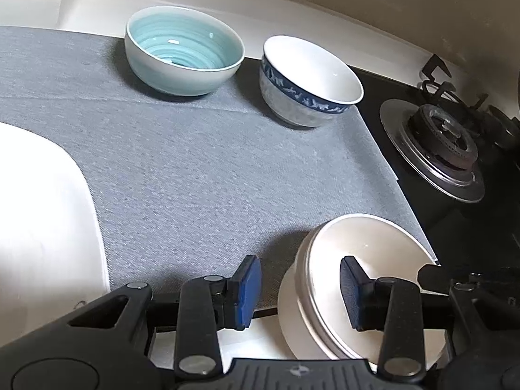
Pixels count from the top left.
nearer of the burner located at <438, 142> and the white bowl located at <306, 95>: The white bowl
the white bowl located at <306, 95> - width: 96 millimeters
